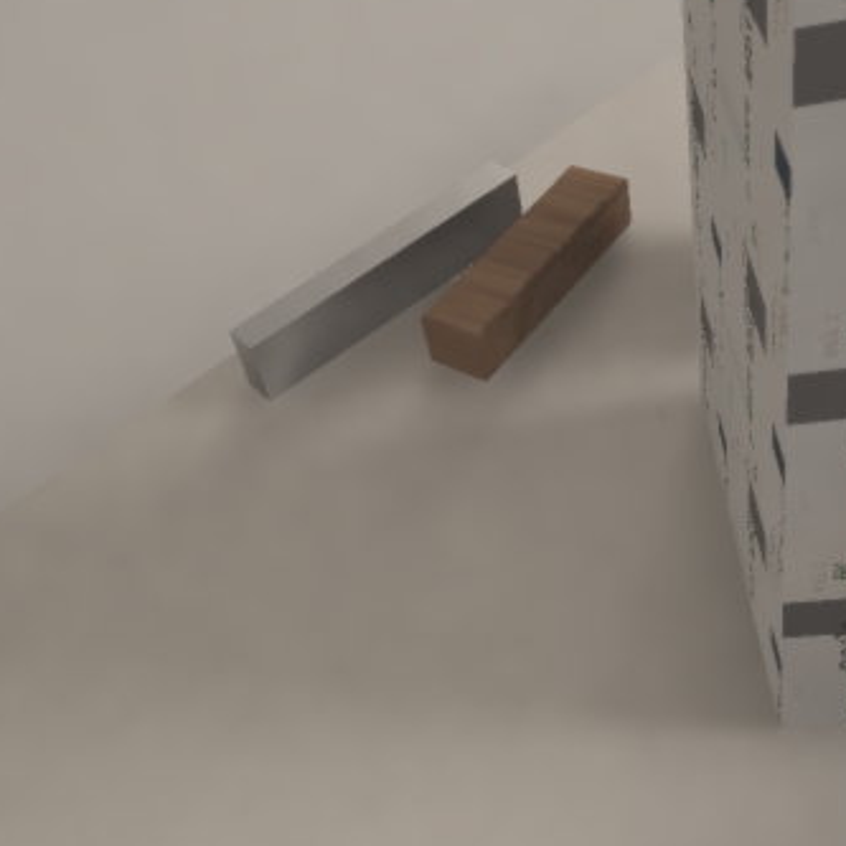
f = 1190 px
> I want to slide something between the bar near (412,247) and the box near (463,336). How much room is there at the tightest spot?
0.010 m
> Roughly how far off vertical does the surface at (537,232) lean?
90°
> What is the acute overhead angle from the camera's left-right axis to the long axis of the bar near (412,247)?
39°
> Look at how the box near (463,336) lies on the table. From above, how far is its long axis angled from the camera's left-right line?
53°
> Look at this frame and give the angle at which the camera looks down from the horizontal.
45°
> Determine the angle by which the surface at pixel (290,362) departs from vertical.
0°
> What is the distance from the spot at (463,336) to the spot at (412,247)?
0.041 m
